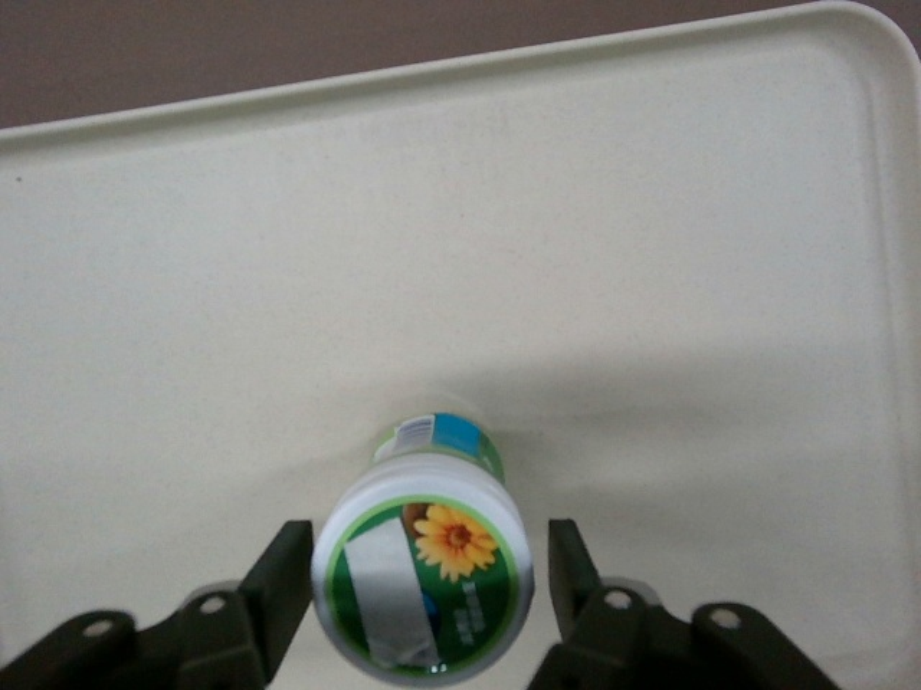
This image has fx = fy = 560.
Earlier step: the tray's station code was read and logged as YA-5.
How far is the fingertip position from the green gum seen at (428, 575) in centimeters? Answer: 2.1 cm
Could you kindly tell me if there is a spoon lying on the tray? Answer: No, there is no spoon.
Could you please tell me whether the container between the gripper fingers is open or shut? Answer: It is shut.
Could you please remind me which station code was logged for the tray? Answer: YA-5
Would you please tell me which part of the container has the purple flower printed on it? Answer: The flower is yellow-orange, not purple; it's on the top.
